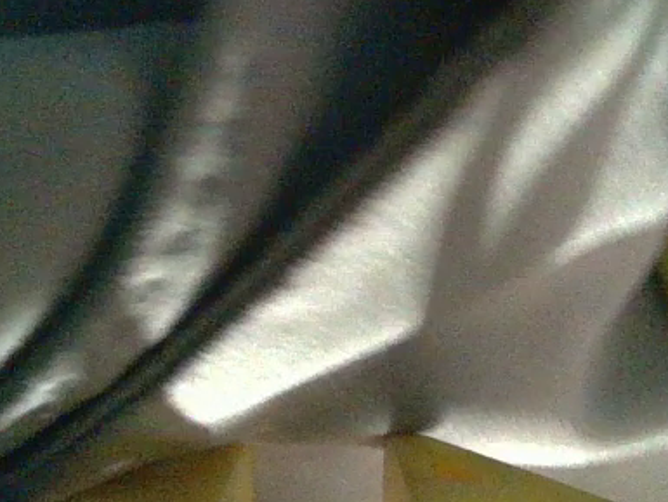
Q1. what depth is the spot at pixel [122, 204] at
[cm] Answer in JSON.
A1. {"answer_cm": 6.4}

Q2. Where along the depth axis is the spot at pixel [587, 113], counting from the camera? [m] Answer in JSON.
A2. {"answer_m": 0.085}

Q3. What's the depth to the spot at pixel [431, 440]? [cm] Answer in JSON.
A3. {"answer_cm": 8.7}

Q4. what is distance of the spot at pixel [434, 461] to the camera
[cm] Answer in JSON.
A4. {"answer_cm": 8.2}

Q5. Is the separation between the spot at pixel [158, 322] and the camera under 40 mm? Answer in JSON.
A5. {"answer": false}

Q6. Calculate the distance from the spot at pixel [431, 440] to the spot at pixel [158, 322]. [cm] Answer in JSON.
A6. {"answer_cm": 3.9}

